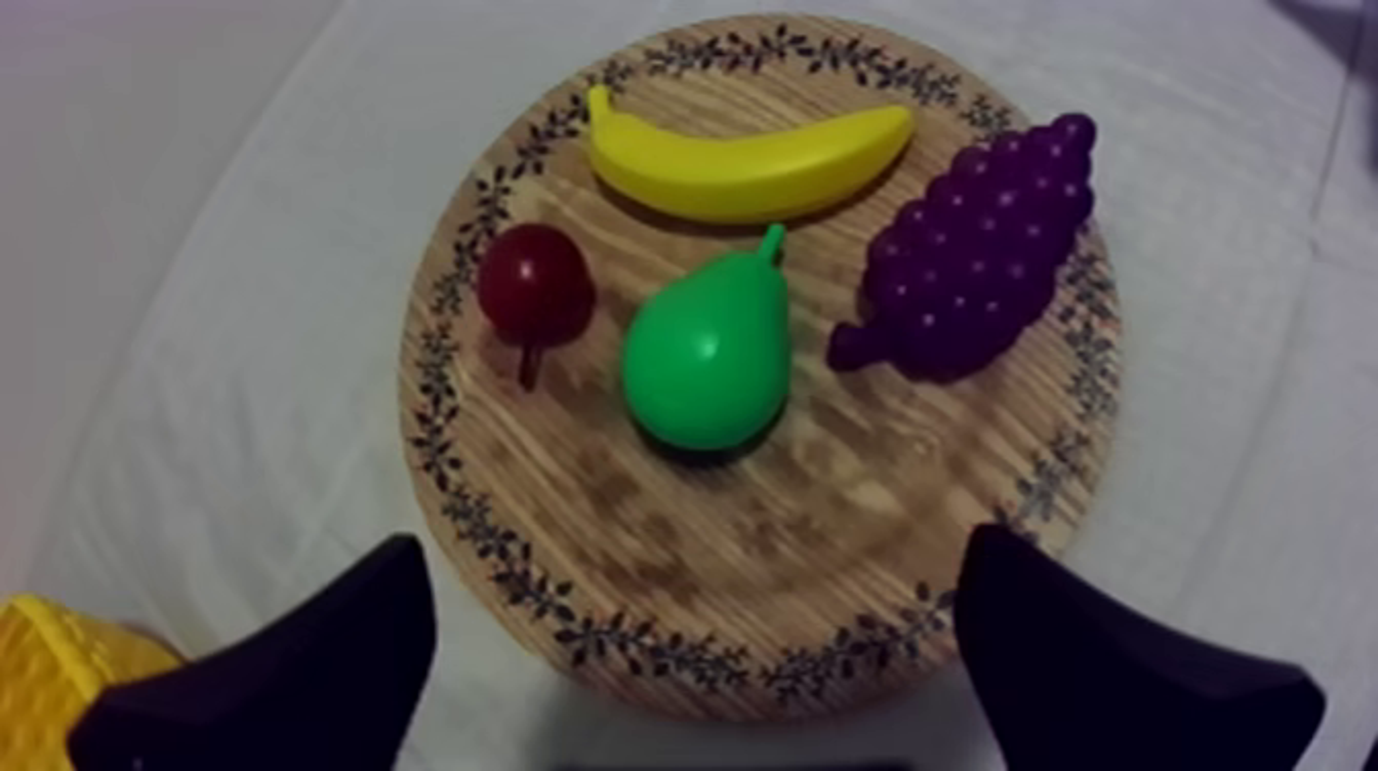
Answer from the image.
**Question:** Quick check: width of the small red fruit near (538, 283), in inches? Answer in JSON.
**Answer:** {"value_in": 1.9}

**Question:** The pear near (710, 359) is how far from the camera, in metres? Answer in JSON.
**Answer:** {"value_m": 0.286}

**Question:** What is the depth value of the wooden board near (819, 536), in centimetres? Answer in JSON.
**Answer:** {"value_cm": 31.8}

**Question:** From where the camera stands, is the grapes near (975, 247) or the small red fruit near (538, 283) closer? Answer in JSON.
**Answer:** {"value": "grapes"}

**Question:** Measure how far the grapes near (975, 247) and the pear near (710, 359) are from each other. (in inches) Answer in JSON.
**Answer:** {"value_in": 4.2}

